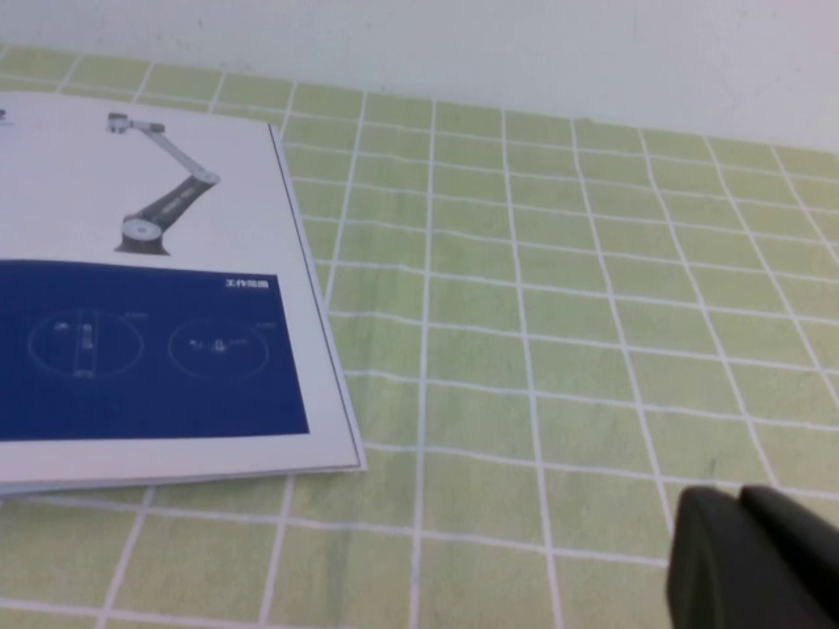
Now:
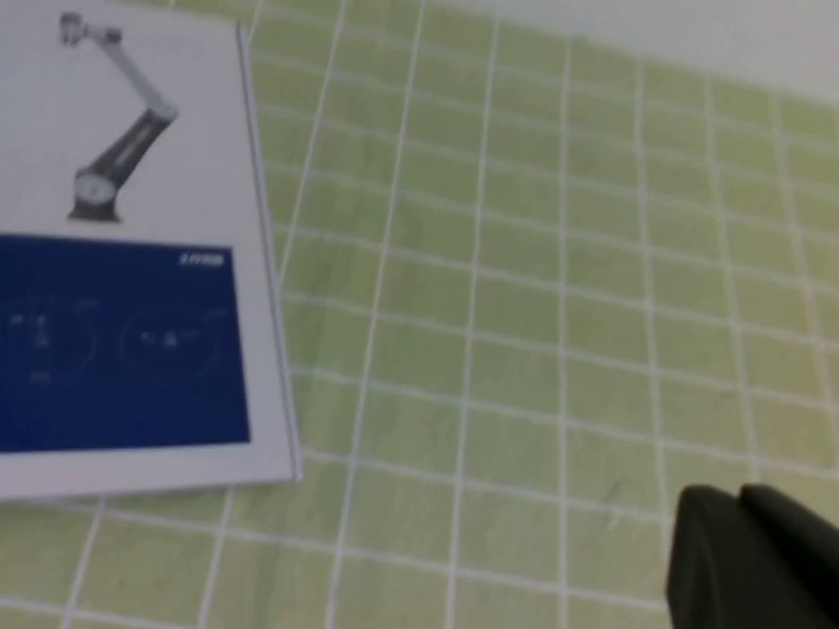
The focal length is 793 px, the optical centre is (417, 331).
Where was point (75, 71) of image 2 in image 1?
[119, 153]
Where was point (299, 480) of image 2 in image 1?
[364, 469]
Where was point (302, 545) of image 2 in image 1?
[375, 529]
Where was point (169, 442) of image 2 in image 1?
[223, 433]
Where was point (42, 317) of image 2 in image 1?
[88, 326]
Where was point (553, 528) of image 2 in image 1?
[653, 504]
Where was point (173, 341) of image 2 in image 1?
[222, 347]
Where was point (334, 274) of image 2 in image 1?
[379, 294]
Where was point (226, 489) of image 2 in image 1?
[284, 478]
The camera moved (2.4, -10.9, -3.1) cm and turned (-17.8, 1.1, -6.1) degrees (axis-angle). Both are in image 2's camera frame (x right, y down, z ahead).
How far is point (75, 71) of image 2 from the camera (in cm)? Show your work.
Match in image 1: (119, 153)
Lens distortion: small
Without the rotation = (119, 153) rotated by (17.8, -1.1, 6.1) degrees = (96, -176)
Parallax in y = -176 − 71 = -247 px
Pixels from centre = -176 − 331 = -507 px
Depth = (focal length × move down − pixels from centre × move ahead) / parallax = (793 × (-10.9) − (-507) × (-3.1)) / (-247) = (-8643.7 − 1571.7) / (-247) = -10215.4 / (-247) = 41.4 cm
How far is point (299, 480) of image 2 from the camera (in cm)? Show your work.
Match in image 1: (364, 469)
Lens distortion: small
Without the rotation = (364, 469) rotated by (17.8, -1.1, 6.1) degrees = (348, 214)
Parallax in y = 214 − 480 = -266 px
Pixels from centre = 214 − 331 = -117 px
Depth = (focal length × move down − pixels from centre × move ahead) / parallax = (793 × (-10.9) − (-117) × (-3.1)) / (-266) = (-8643.7 − 362.7) / (-266) = -9006.4 / (-266) = 33.9 cm
